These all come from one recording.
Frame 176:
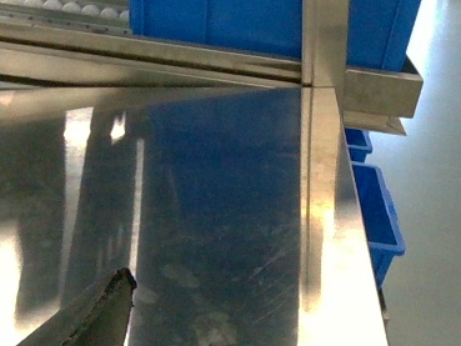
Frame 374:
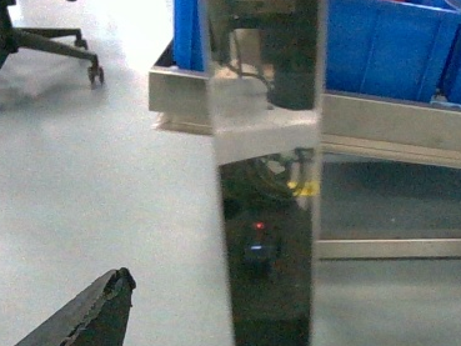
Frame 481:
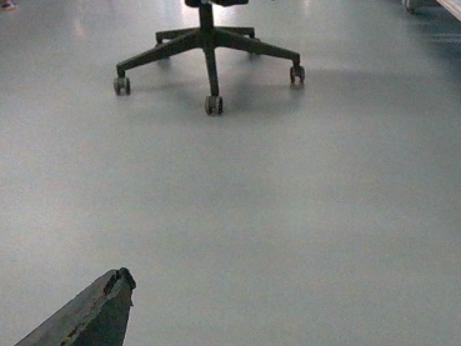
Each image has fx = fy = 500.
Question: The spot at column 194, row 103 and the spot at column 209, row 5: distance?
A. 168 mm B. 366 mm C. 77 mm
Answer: B

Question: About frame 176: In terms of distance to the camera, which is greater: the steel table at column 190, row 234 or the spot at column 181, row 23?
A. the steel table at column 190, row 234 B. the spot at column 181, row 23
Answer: B

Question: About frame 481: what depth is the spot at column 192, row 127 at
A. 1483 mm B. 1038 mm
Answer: A

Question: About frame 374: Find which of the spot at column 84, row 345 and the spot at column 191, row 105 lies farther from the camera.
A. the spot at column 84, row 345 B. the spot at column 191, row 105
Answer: B

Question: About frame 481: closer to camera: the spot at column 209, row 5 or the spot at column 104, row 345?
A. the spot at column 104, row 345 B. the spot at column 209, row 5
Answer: A

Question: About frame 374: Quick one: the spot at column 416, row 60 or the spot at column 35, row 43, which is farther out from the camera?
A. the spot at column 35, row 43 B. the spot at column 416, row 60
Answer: A

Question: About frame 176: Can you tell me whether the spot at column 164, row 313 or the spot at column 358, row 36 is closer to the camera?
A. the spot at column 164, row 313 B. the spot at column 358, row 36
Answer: A

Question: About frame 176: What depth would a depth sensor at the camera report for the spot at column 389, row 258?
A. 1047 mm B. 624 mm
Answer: A

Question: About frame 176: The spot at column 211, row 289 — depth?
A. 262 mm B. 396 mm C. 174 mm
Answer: B

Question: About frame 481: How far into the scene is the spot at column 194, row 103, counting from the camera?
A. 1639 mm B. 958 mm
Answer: A

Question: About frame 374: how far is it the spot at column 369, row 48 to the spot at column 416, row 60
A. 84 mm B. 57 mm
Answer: A

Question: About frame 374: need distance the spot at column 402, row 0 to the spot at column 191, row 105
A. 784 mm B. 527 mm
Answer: B

